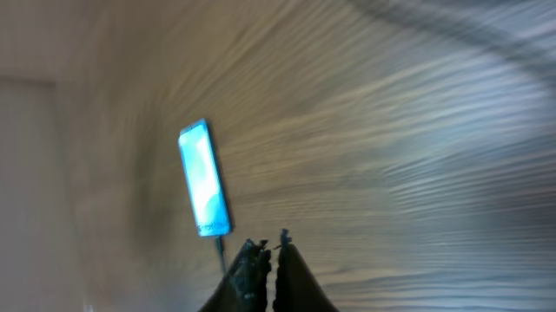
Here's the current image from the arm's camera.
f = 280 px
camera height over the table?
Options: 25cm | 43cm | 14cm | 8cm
25cm
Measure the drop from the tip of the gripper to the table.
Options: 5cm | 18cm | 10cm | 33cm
18cm
